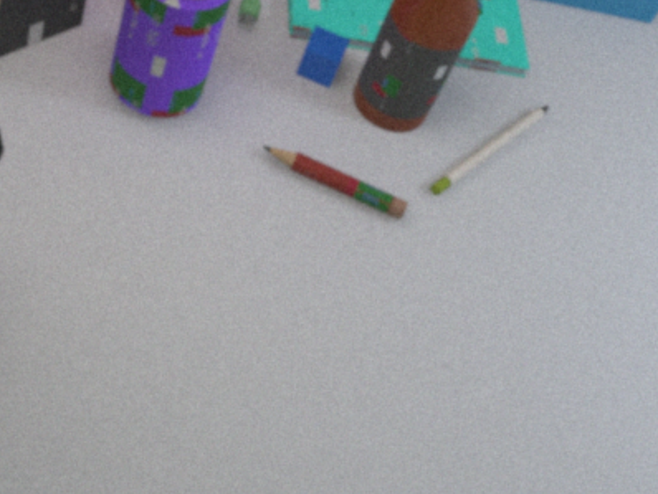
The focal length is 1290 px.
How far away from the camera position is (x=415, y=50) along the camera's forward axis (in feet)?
2.822

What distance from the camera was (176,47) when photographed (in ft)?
2.652

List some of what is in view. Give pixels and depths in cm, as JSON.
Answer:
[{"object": "pen", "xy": [488, 151], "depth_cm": 92.9}, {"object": "cube", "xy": [323, 57], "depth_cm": 91.0}, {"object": "jar", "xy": [172, 15], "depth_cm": 78.7}]

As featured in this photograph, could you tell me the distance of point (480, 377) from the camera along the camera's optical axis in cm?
82.2

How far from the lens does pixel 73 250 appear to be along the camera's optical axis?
78.9 cm

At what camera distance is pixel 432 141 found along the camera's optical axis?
36.63 inches

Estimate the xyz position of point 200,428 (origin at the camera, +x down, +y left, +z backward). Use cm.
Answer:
(10.5, 7.4, -74.4)

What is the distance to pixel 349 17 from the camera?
0.965 metres

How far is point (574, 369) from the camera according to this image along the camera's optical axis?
0.848 metres

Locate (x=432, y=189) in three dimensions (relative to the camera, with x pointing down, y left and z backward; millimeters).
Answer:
(-40, -72, -898)

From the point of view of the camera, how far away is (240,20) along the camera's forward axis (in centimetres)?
93.4
